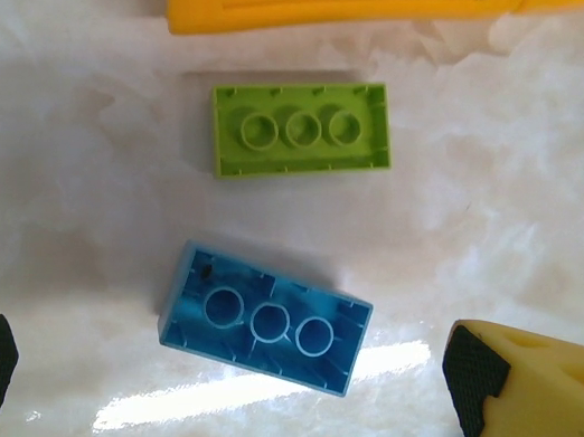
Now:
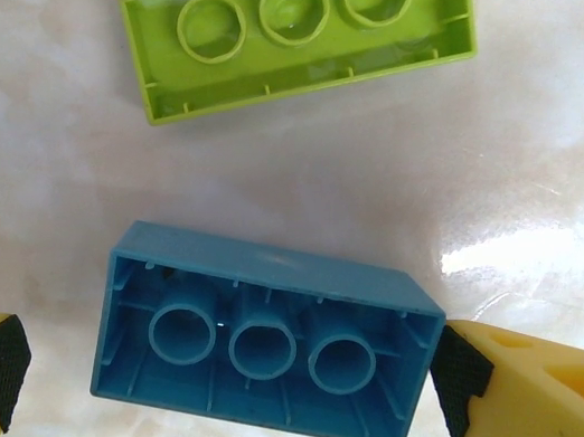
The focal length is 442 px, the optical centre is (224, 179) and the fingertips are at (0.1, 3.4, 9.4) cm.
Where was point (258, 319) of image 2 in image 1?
[270, 301]
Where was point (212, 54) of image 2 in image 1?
[257, 145]
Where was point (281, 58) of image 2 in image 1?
[290, 154]
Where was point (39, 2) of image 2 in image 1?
[150, 97]
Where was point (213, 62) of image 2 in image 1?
[258, 149]
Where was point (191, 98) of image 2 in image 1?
[239, 168]
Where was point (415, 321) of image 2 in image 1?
[354, 312]
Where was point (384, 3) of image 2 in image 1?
[345, 135]
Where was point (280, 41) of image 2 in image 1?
[294, 145]
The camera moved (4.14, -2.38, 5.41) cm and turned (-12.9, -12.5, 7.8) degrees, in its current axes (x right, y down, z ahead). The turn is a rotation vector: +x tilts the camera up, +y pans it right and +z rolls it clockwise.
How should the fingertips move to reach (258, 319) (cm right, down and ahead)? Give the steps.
In image 1: (270, 301)
Lens distortion: small
With the camera's turn undone = (270, 301) rotated by (12.9, 12.5, -7.8) degrees = (378, 188)
Parallax in y = 188 − 319 = -131 px
Pixels from centre = 188 − 179 = 9 px
Depth = (focal length × move down − pixels from centre × move ahead) / parallax = (442 × (-2.38) − 9 × 5.41) / (-131) = (-1051.96 − 48.69) / (-131) = -1100.65 / (-131) = 8.4 cm
Right of the camera = (x − centre x) × depth / focal length = (258 − 224) × 8.4 / 442 = 0.6 cm
Down from the camera = (y − centre y) × depth / focal length = (319 − 179) × 8.4 / 442 = 2.7 cm
From the fingertips = (right, down, depth) − fingertips = (0.6, 2.7, 8.4) − (0.1, 3.4, 9.4) = (0.5, -0.7, -1.0) cm
Between the fingers? maybe
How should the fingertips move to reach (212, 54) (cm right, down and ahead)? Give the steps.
In image 1: (257, 145)
Lens distortion: small
With the camera's turn undone = (257, 145) rotated by (12.9, 12.5, -7.8) degrees = (349, 26)
Parallax in x = 349 − 212 = 137 px
Pixels from centre = 349 − 224 = 125 px
Depth = (focal length × move right − pixels from centre × move ahead) / parallax = (442 × 4.14 − 125 × 5.41) / 137 = (1829.88 − 676.25) / 137 = 1153.63 / 137 = 8.4 cm
Right of the camera = (x − centre x) × depth / focal length = (212 − 224) × 8.4 / 442 = -0.2 cm
Down from the camera = (y − centre y) × depth / focal length = (54 − 179) × 8.4 / 442 = -2.4 cm
From the fingertips = (right, down, depth) − fingertips = (-0.2, -2.4, 8.4) − (0.1, 3.4, 9.4) = (-0.3, -5.8, -1.0) cm
Between the fingers? no
